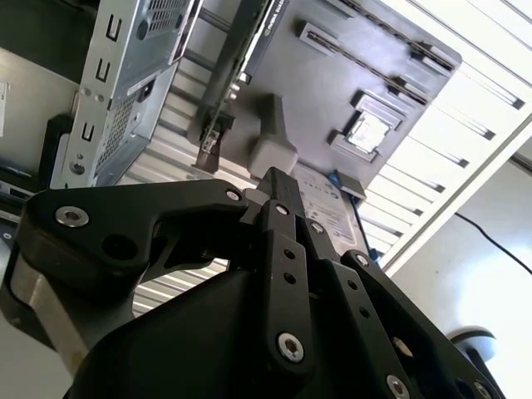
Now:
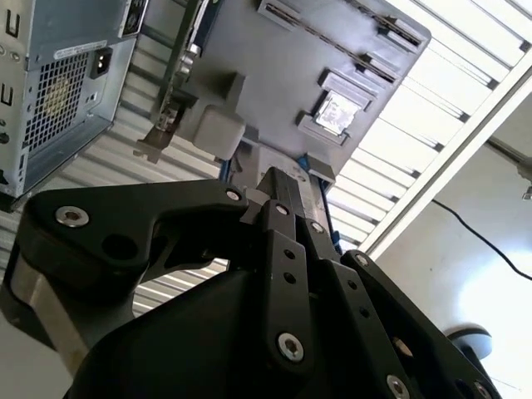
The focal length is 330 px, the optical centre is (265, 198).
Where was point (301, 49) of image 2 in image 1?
[336, 72]
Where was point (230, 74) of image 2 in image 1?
[267, 95]
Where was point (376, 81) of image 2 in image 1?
[408, 102]
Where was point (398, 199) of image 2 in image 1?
[422, 212]
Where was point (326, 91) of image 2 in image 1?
[359, 112]
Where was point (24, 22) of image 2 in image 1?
[113, 68]
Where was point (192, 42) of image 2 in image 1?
[242, 71]
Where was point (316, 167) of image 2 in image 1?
[347, 184]
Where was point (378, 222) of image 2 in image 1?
[402, 234]
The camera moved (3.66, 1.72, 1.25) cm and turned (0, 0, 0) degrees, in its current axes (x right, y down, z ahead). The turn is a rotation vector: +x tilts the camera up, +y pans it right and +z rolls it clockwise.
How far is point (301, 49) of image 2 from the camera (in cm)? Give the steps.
Match in image 1: (336, 72)
Lens distortion: small
Corrected for the turn = (336, 72) rotated by (0, 0, 0) degrees = (336, 72)
Parallax in x = 336 - 301 = 35 px
Pixels from centre = 336 - 265 = 71 px
Depth = (focal length * move right - pixels from centre * move ahead) / parallax = (330 * 3.66 - 71 * 1.25) / 35 = (1207.8 - 88.75) / 35 = 1119.05 / 35 = 32.0 cm
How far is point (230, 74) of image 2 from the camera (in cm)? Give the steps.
Match in image 1: (267, 95)
Lens distortion: small
Corrected for the turn = (267, 95) rotated by (0, 0, 0) degrees = (267, 95)
Parallax in x = 267 - 230 = 37 px
Pixels from centre = 267 - 265 = 2 px
Depth = (focal length * move right - pixels from centre * move ahead) / parallax = (330 * 3.66 - 2 * 1.25) / 37 = (1207.8 - 2.5) / 37 = 1205.3 / 37 = 32.6 cm
